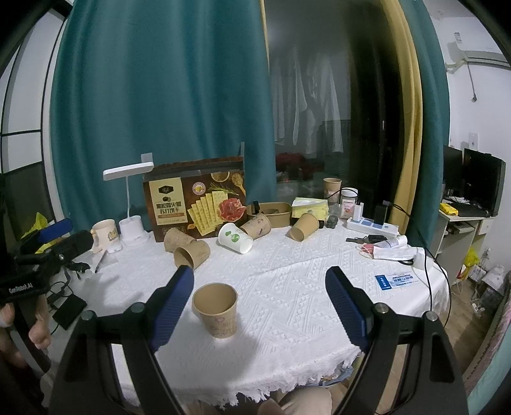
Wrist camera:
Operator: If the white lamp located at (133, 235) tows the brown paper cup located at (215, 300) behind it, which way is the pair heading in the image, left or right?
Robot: left
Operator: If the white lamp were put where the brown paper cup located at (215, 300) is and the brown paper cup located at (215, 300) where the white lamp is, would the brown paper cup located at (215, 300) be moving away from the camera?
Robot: yes
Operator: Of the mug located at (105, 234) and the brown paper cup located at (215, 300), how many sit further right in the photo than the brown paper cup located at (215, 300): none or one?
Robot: none
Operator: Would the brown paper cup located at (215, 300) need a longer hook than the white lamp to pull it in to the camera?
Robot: no
